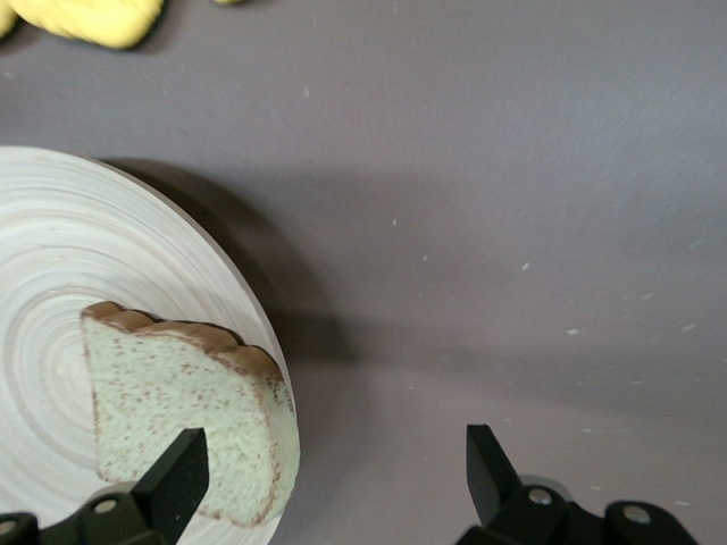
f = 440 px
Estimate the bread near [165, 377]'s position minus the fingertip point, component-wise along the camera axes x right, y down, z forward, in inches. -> -4.0, -0.1, 3.1
